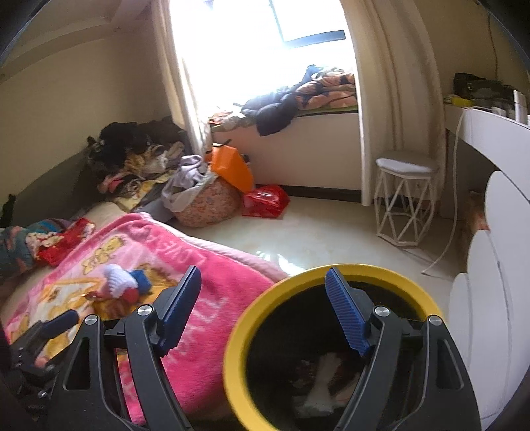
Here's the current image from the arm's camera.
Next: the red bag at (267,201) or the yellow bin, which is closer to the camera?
The yellow bin is closest.
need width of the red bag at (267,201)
I'd estimate 0.35 metres.
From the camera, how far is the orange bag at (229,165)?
Roughly 1.47 metres from the viewpoint.
